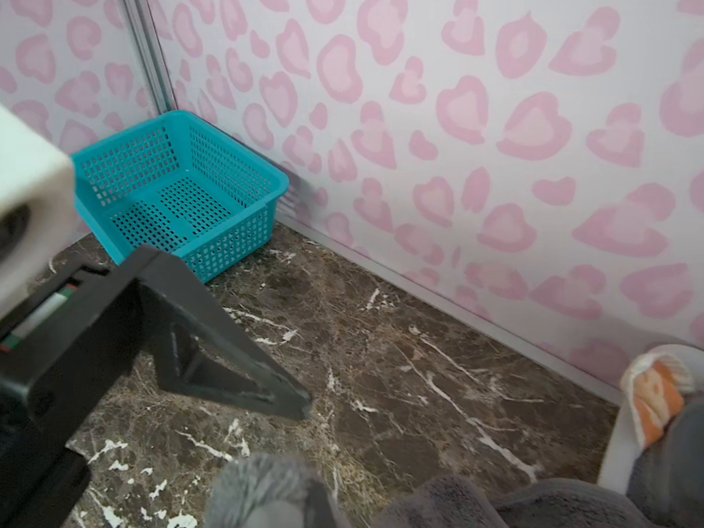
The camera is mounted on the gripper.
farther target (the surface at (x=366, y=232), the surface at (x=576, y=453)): the surface at (x=366, y=232)
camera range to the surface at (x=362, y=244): 64 centimetres
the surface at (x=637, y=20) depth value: 33 centimetres
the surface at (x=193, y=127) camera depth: 71 centimetres
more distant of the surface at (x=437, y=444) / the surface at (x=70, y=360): the surface at (x=437, y=444)
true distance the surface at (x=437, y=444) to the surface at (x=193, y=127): 63 centimetres
